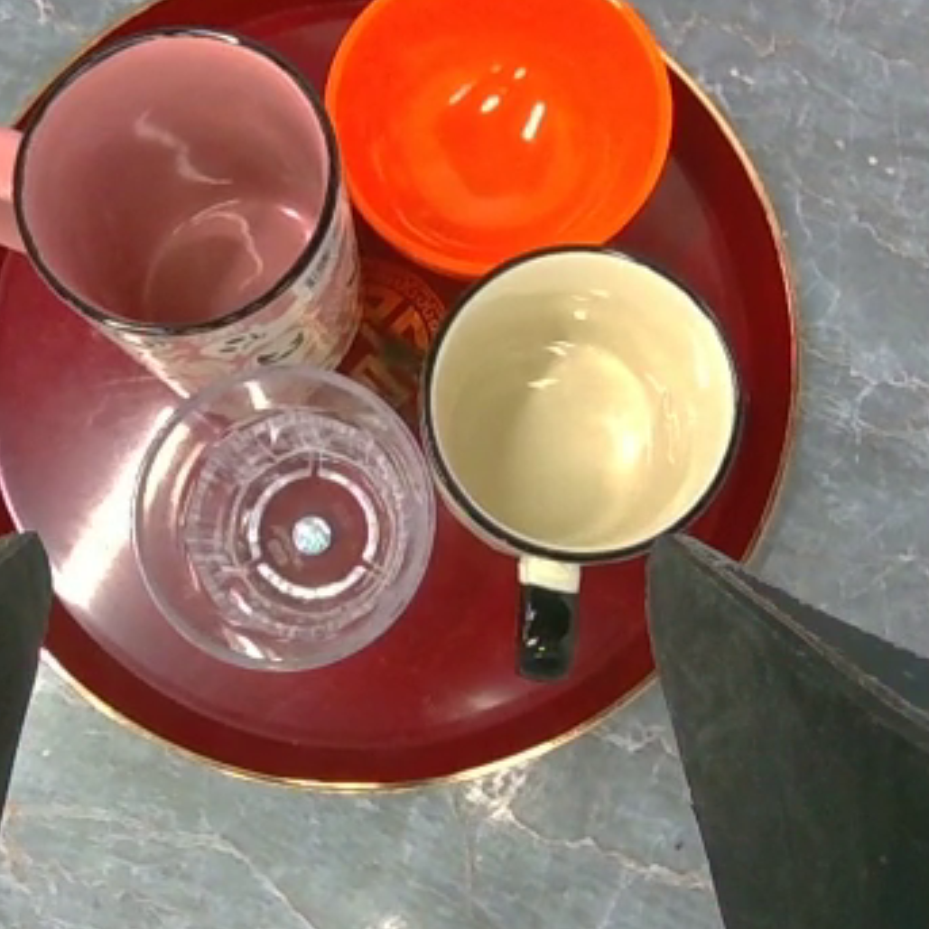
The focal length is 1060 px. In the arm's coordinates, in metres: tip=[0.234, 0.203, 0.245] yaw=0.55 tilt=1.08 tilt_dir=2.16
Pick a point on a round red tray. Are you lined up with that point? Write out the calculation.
Round red tray: pixel (47, 415)
Where the gripper would land if lowered vertically: (387, 597)
Error right in the picture ≈ -0.127 m
Error up in the picture ≈ 0.070 m
Picture right, in the arm's axes = (cos(yaw), sin(yaw)) = (cos(0.55), sin(0.55)) = (0.853, 0.523)
Picture up, in the arm's axes = (-sin(yaw), cos(yaw)) = (-0.523, 0.853)
Move = error right * picture right + error up * picture up = -0.127 * (0.853, 0.523) + 0.070 * (-0.523, 0.853) = (-0.145, -0.007) m
Goal = tip + move = (0.234, 0.203) + (-0.145, -0.007) = (0.089, 0.196) m
Length of the move = sqrt((-0.145)^2 + (-0.007)^2) = 0.145 m
Lined up (within 0.02 m)? 0.145 >= 0.02, so no
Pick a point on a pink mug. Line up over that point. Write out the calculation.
Pink mug: pixel (174, 190)
Where the gripper would land if lowered vertically: (387, 597)
Error right in the picture ≈ -0.070 m
Error up in the picture ≈ 0.136 m
Picture right, in the arm's axes = (cos(yaw), sin(yaw)) = (cos(0.55), sin(0.55)) = (0.853, 0.523)
Picture up, in the arm's axes = (-sin(yaw), cos(yaw)) = (-0.523, 0.853)
Move = error right * picture right + error up * picture up = -0.070 * (0.853, 0.523) + 0.136 * (-0.523, 0.853) = (-0.131, 0.079) m
Goal = tip + move = (0.234, 0.203) + (-0.131, 0.079) = (0.103, 0.282) m
Length of the move = sqrt((-0.131)^2 + 0.079^2) = 0.153 m
Already lined up (within 0.02 m)? 0.153 >= 0.02, so no
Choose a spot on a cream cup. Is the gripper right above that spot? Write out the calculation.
Cream cup: pixel (583, 396)
Where the gripper would land if lowered vertically: (387, 597)
Error right in the picture ≈ 0.066 m
Error up in the picture ≈ 0.071 m
Picture right, in the arm's axes = (cos(yaw), sin(yaw)) = (cos(0.55), sin(0.55)) = (0.853, 0.523)
Picture up, in the arm's axes = (-sin(yaw), cos(yaw)) = (-0.523, 0.853)
Move = error right * picture right + error up * picture up = 0.066 * (0.853, 0.523) + 0.071 * (-0.523, 0.853) = (0.019, 0.095) m
Goal = tip + move = (0.234, 0.203) + (0.019, 0.095) = (0.253, 0.298) m
Length of the move = sqrt(0.019^2 + 0.095^2) = 0.097 m
Lined up (within 0.02 m)? 0.097 >= 0.02, so no
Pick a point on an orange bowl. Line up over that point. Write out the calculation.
Orange bowl: pixel (499, 90)
Where the gripper would land if lowered vertically: (387, 597)
Error right in the picture ≈ 0.040 m
Error up in the picture ≈ 0.174 m
Picture right, in the arm's axes = (cos(yaw), sin(yaw)) = (cos(0.55), sin(0.55)) = (0.853, 0.523)
Picture up, in the arm's axes = (-sin(yaw), cos(yaw)) = (-0.523, 0.853)
Move = error right * picture right + error up * picture up = 0.040 * (0.853, 0.523) + 0.174 * (-0.523, 0.853) = (-0.057, 0.169) m
Goal = tip + move = (0.234, 0.203) + (-0.057, 0.169) = (0.177, 0.372) m
Length of the move = sqrt((-0.057)^2 + 0.169^2) = 0.178 m
Already lined up (within 0.02 m)? 0.178 >= 0.02, so no
